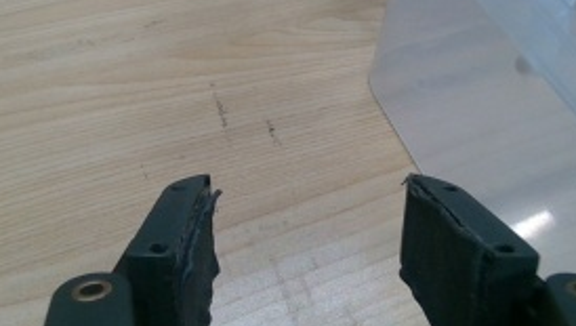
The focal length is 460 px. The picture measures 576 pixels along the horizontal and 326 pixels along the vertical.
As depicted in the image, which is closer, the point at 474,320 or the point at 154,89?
the point at 474,320

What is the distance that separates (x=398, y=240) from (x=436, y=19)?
0.089m

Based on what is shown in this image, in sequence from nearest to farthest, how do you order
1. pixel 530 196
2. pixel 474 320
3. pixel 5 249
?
pixel 474 320 → pixel 530 196 → pixel 5 249

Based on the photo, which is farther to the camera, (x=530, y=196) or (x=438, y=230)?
(x=530, y=196)

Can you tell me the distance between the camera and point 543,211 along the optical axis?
155 mm

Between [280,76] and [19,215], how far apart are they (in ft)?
0.466

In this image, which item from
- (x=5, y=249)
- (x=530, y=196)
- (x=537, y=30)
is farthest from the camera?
(x=5, y=249)

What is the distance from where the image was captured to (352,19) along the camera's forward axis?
268 millimetres

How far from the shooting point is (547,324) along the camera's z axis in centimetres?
6.6

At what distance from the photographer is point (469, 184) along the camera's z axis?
0.611ft

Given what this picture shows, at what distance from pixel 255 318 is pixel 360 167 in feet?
0.278

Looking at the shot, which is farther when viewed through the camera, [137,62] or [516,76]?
[137,62]

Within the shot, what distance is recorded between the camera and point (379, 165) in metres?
0.217

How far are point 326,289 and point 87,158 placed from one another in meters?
0.125

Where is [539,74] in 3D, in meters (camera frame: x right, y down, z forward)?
(0.073, -0.026, 0.139)

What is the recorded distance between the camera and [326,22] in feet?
0.875

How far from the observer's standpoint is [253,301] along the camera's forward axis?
18.0 centimetres

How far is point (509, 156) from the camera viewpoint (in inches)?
6.36

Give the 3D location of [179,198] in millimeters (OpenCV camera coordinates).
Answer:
(-22, 7, 90)

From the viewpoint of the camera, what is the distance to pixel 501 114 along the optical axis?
159 millimetres

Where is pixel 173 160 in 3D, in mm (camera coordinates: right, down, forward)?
(-54, -1, 212)

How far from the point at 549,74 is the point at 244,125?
0.441 ft
